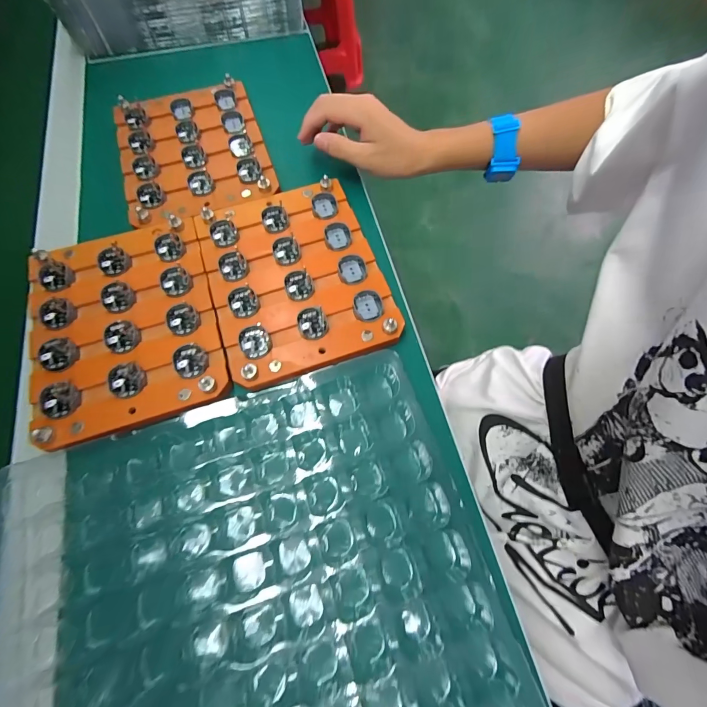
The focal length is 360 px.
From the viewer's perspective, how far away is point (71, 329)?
0.304 m

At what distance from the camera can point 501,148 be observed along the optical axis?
0.348 m

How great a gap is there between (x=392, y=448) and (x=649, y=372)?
0.584 ft

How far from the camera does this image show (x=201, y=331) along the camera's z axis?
307 mm

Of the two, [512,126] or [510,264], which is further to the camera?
[510,264]

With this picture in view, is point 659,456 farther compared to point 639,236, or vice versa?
point 639,236

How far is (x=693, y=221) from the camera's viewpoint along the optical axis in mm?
225

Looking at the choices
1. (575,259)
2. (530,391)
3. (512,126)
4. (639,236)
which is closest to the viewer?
(639,236)

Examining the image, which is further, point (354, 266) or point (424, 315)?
point (424, 315)

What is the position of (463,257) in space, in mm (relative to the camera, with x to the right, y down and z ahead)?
(357, -313, 1176)

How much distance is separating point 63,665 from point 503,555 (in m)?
0.362

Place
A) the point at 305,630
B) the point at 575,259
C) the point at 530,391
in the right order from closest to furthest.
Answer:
1. the point at 305,630
2. the point at 530,391
3. the point at 575,259

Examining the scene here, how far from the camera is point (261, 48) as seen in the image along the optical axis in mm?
507

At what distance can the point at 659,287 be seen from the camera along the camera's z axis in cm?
25.9

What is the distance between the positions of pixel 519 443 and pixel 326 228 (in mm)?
300

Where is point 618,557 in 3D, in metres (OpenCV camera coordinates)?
(0.198, 0.152, 0.270)

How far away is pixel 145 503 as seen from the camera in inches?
10.50

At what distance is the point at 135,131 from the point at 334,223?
254 millimetres

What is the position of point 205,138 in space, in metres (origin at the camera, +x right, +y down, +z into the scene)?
(-0.162, -0.235, 0.396)

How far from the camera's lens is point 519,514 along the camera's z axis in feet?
1.247

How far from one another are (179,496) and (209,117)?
1.314 feet

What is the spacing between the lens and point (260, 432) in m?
0.288

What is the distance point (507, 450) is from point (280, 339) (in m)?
0.272
